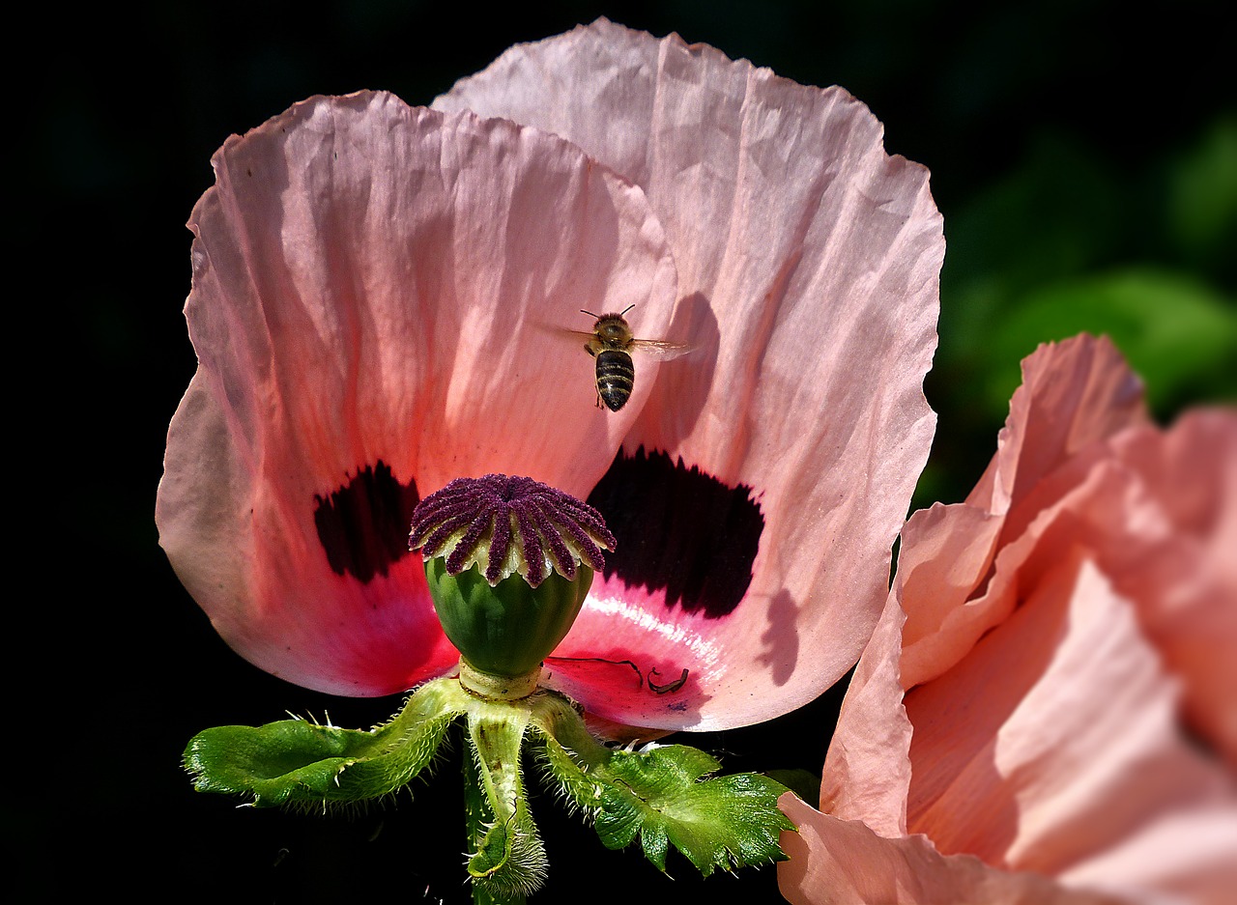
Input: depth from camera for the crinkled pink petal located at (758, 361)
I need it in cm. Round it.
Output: About 33cm
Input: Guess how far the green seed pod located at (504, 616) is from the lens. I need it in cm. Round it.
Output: About 31cm
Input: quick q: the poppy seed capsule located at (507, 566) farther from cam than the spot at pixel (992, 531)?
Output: Yes
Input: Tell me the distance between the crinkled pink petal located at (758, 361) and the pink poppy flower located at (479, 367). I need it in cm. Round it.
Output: About 4cm
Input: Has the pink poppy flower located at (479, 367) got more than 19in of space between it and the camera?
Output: No
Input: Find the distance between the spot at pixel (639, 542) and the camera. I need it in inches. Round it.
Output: About 14in
